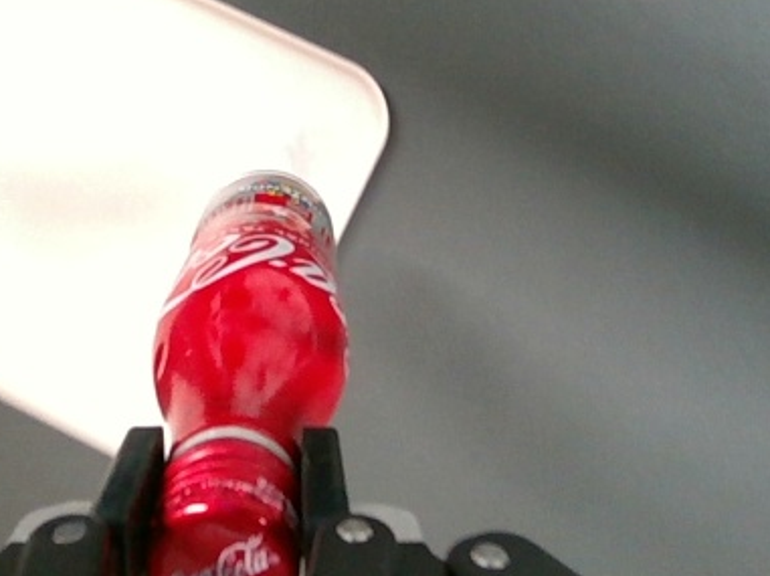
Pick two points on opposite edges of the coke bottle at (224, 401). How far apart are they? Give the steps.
True size ≈ 3.9 cm
Edge pixels: (156, 397), (335, 408)
Size in pixels = √((335 - 156)² + (408 - 397)²) = 179 px
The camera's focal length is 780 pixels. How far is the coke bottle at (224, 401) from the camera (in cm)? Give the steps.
Depth = focal length × true size / size in pixels = 780 × 3.9 / 179 = 17.0 cm
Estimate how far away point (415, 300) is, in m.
0.453
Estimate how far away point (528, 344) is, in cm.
44.9
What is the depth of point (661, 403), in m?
0.445
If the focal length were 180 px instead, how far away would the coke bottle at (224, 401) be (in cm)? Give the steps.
Depth = focal length × true size / size in pixels = 180 × 3.9 / 179 = 3.9 cm
